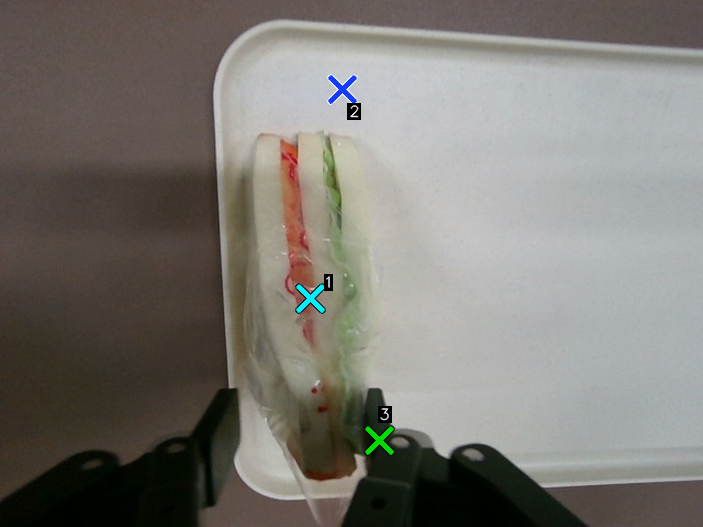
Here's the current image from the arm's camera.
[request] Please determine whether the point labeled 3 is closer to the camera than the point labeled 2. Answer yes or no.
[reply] Yes.
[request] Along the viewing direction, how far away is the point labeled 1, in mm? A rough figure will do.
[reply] Roughly 152 millimetres.
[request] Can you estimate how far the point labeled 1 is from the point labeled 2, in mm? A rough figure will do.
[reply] Roughly 115 millimetres.
